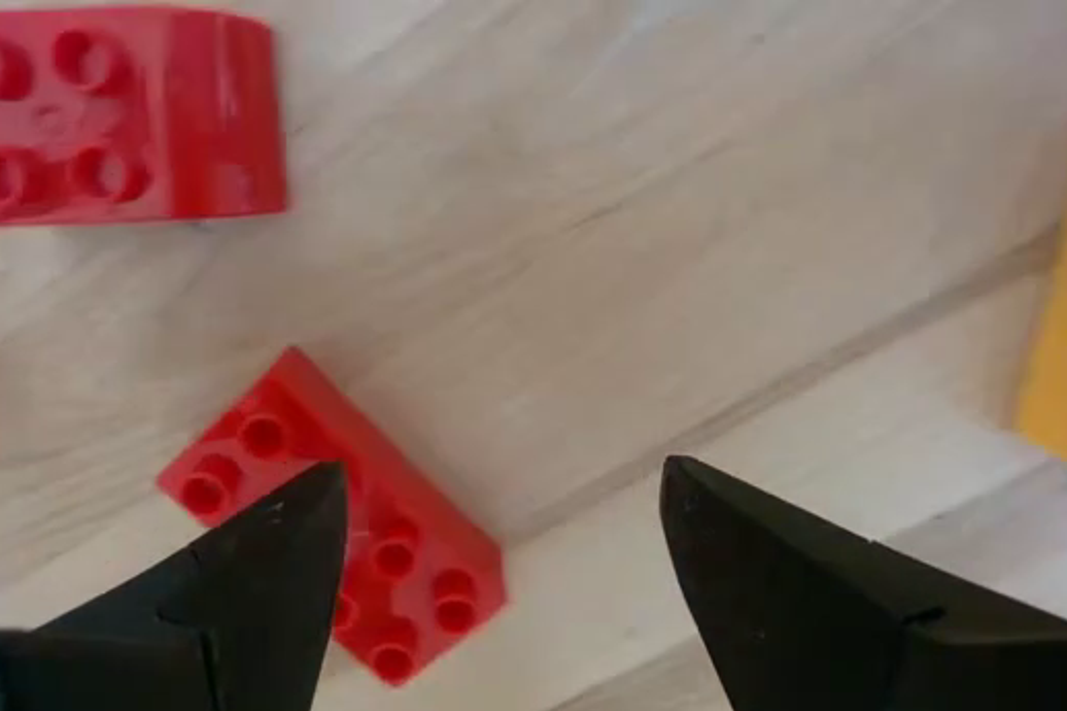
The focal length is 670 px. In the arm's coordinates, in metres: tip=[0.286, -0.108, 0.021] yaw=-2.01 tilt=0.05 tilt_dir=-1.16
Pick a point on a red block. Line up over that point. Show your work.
Red block: pixel (373, 491)
Going straight down, the gripper lands at: (483, 422)
Gap right in the picture: about -0.022 m
Gap up in the picture: about -0.006 m
Picture right, in the arm's axes = (cos(yaw), sin(yaw)) = (cos(-2.01), sin(-2.01)) = (-0.425, -0.905)
Picture up, in the arm's axes = (-sin(yaw), cos(yaw)) = (0.905, -0.425)
Move = gap right * picture right + gap up * picture up = -0.022 * (-0.425, -0.905) + (-0.006) * (0.905, -0.425) = (0.004, 0.022) m
New position = tip + move = (0.286, -0.108) + (0.004, 0.022) = (0.290, -0.086) m
Distance to move = sqrt(0.004^2 + 0.022^2) = 0.022 m
Lined up before moving (within 0.02 m)? 0.022 >= 0.02, so no
